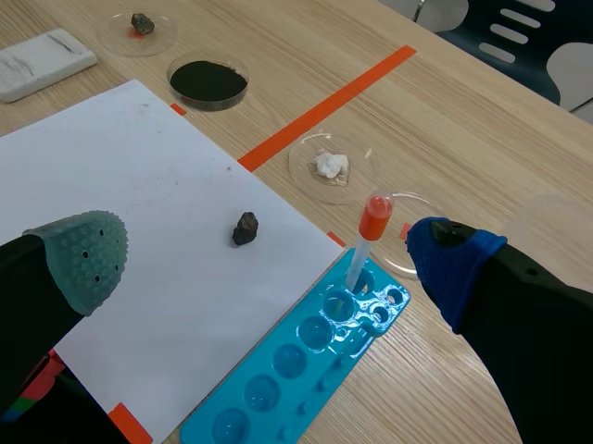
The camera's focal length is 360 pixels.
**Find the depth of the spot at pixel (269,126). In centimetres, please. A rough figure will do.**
about 40 centimetres

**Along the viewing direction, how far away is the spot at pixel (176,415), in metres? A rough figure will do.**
about 0.25 metres

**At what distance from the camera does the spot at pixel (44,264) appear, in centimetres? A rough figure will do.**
about 8 centimetres

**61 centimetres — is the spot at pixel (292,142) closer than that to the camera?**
yes

